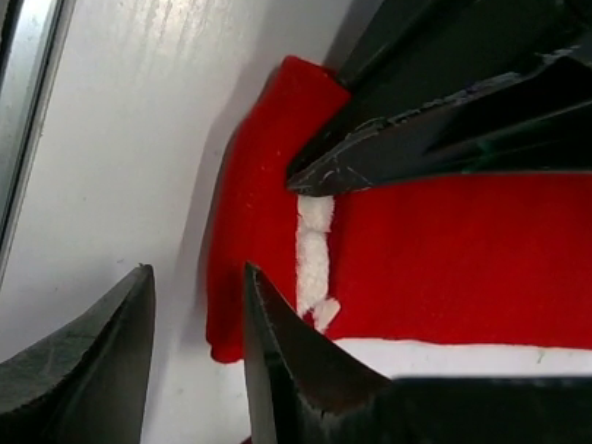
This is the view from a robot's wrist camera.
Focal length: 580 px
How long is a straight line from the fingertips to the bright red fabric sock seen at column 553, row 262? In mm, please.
It's 146 millimeters.
